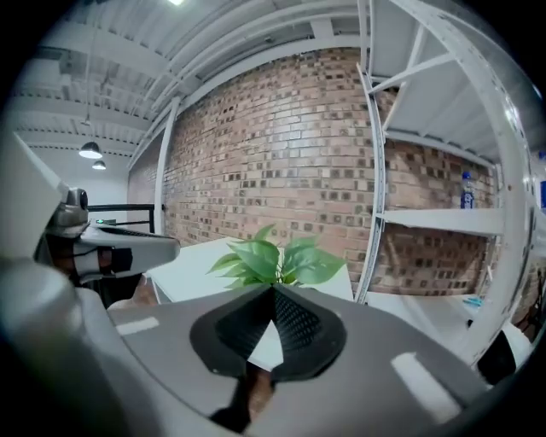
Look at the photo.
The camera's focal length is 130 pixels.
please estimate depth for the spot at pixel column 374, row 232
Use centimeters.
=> 51.1 cm.
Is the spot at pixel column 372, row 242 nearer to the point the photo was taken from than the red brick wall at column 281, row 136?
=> Yes.
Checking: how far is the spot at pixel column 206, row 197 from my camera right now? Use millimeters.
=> 1046 mm.
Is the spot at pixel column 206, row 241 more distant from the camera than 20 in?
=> Yes.
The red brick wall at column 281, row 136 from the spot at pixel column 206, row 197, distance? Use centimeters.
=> 79.5 cm.
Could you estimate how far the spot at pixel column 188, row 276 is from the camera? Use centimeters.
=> 39.3 cm.
